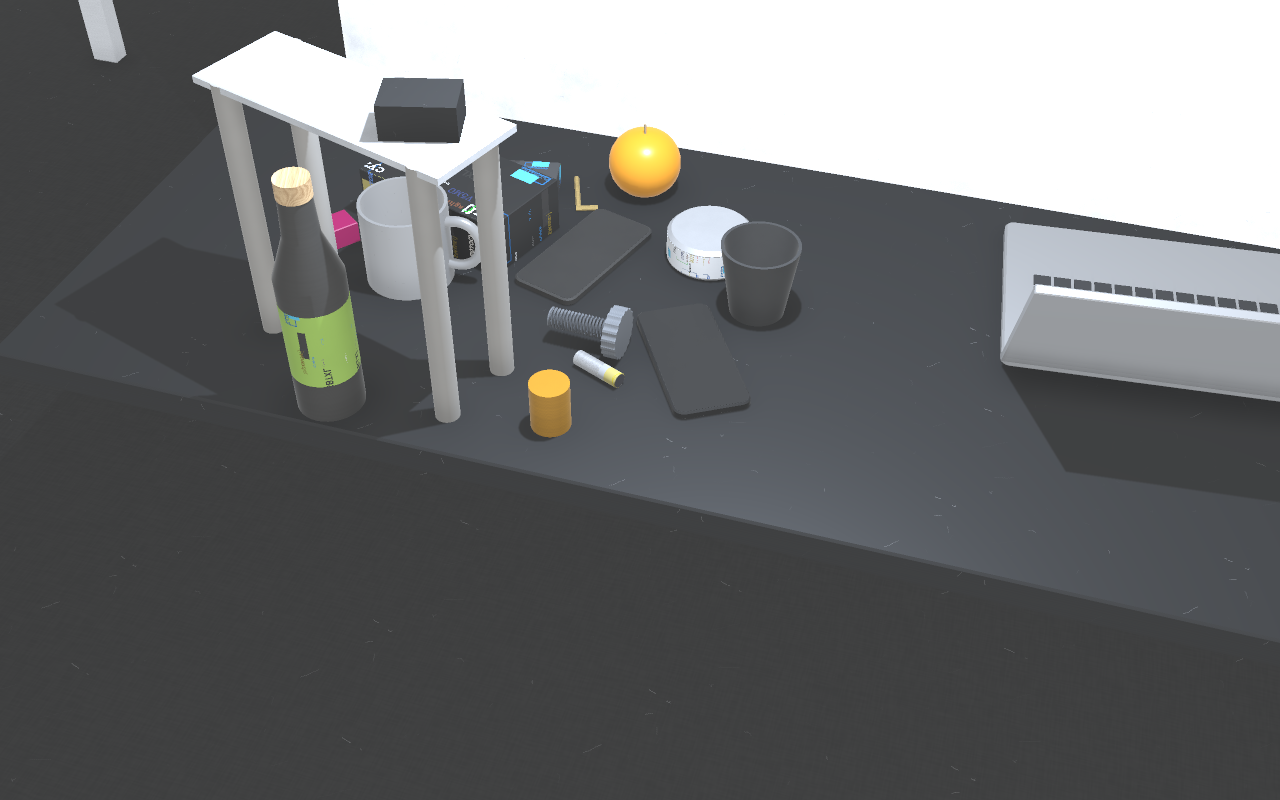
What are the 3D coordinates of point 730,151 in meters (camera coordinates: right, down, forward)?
(0.115, -0.315, 1.815)

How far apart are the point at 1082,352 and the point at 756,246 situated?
1.028 ft

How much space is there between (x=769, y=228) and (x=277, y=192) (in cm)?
46.4

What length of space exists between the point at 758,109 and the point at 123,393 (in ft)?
2.78

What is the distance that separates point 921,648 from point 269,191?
38.51 inches

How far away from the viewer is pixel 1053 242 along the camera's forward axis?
1426 millimetres

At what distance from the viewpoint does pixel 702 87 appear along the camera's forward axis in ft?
5.80

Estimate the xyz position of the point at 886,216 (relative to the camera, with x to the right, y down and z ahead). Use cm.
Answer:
(25.4, -18.9, 147.8)

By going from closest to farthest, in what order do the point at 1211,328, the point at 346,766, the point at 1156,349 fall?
the point at 1211,328 < the point at 1156,349 < the point at 346,766

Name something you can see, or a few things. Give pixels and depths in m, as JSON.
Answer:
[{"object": "block", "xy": [420, 110], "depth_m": 1.080}, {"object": "can", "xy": [700, 240], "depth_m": 1.386}]

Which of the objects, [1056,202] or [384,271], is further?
[1056,202]

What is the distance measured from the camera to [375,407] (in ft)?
4.13

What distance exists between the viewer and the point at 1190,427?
4.081 feet

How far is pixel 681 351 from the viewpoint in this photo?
1.30 meters

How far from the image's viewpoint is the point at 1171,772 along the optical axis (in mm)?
1698

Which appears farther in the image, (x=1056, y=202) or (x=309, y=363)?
(x=1056, y=202)

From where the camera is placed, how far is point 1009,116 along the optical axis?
1.67m

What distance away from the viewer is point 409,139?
3.599 feet
